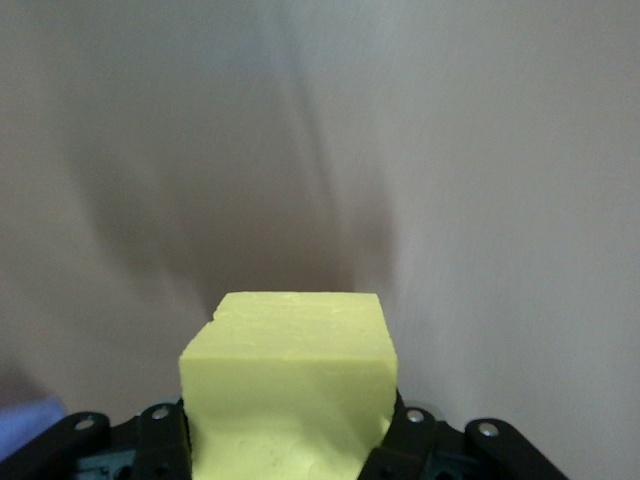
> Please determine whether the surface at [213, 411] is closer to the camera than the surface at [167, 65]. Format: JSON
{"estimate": true}
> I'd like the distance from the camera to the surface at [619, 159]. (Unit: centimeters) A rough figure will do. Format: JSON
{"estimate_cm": 18}
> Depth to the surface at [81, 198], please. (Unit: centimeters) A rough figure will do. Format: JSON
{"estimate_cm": 19}
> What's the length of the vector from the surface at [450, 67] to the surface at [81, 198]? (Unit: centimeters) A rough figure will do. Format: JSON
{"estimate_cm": 18}
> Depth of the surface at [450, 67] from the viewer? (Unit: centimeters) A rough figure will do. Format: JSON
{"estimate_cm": 17}
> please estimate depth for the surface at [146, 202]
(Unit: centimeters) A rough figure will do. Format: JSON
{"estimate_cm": 19}
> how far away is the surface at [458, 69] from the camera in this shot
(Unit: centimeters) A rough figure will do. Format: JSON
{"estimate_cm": 17}
